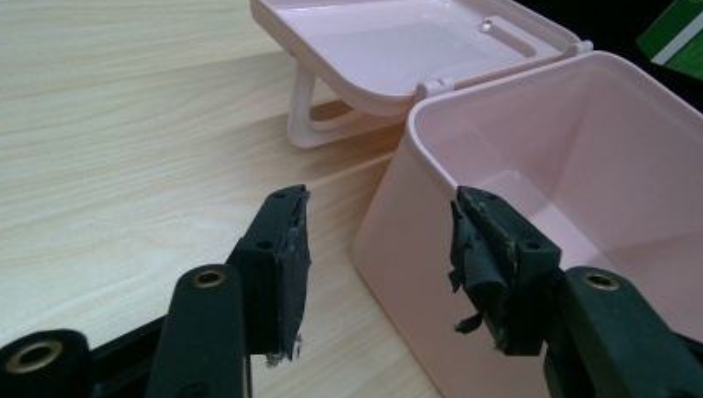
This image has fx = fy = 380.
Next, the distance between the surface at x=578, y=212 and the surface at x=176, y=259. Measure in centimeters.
32.4 cm

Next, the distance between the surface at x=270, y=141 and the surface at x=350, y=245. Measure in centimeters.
11.1 cm

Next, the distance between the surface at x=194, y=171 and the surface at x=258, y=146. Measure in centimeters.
5.4 cm

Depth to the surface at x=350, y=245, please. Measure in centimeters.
27.2 cm

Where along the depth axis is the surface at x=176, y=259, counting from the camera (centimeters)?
23.4 cm

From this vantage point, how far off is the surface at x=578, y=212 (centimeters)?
33.0 cm

